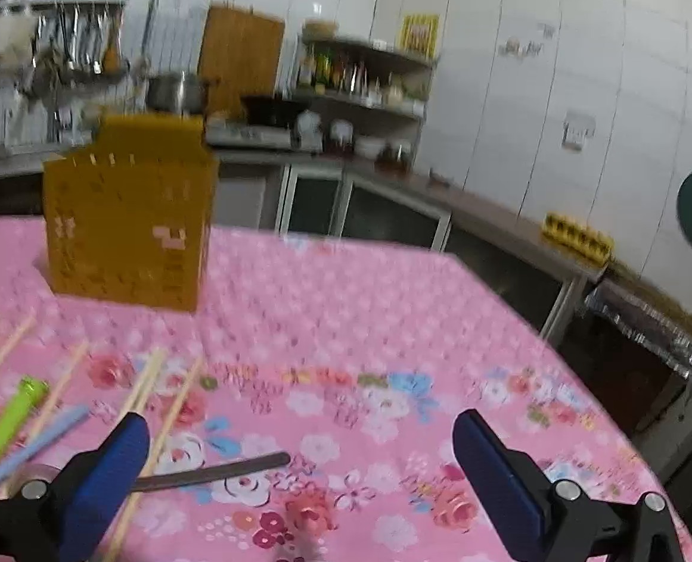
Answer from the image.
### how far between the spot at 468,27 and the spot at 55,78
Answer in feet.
I get 6.3 ft.

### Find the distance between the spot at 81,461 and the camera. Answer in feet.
Maybe 0.2 ft.

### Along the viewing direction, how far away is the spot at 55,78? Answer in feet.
It's 2.9 ft away.

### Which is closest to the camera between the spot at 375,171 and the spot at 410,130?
The nearer one is the spot at 375,171.

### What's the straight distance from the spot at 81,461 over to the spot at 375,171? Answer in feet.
Best guess: 5.0 ft.

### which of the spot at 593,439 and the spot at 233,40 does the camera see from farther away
The spot at 233,40 is the farther one.

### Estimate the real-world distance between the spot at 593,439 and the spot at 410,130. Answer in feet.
Approximately 6.3 ft.

